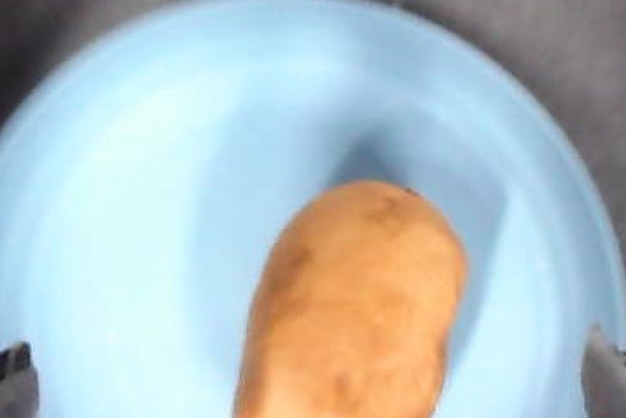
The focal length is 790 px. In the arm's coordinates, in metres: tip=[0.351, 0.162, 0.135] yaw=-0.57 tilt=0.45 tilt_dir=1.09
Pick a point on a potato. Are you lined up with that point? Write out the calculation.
Potato: at (355, 306)
Going straight down, the gripper lands at: (324, 333)
Error right in the picture ≈ 0.009 m
Error up in the picture ≈ 0.007 m
Picture right, in the arm's axes = (cos(yaw), sin(yaw)) = (cos(-0.57), sin(-0.57)) = (0.842, -0.540)
Picture up, in the arm's axes = (-sin(yaw), cos(yaw)) = (0.540, 0.842)
Move = error right · picture right + error up · picture up = 0.009 · (0.842, -0.540) + 0.007 · (0.540, 0.842) = (0.011, 0.001) m
New position = tip + move = (0.351, 0.162) + (0.011, 0.001) = (0.362, 0.163) m
Length of the move = √(0.011² + 0.001²) = 0.011 m
Lined up (within 0.02 m)? 0.011 < 0.02, so yes
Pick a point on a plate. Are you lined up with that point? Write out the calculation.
Plate: at (130, 202)
Going straight down, the gripper lands at: (324, 333)
Error right in the picture ≈ -0.063 m
Error up in the picture ≈ 0.037 m
Picture right, in the arm's axes = (cos(yaw), sin(yaw)) = (cos(-0.57), sin(-0.57)) = (0.842, -0.540)
Picture up, in the arm's axes = (-sin(yaw), cos(yaw)) = (0.540, 0.842)
Move = error right · picture right + error up · picture up = -0.063 · (0.842, -0.540) + 0.037 · (0.540, 0.842) = (-0.033, 0.065) m
New position = tip + move = (0.351, 0.162) + (-0.033, 0.065) = (0.318, 0.227) m
Length of the move = √((-0.033)² + 0.065²) = 0.073 m
Lined up (within 0.02 m)? 0.073 ≥ 0.02, so no
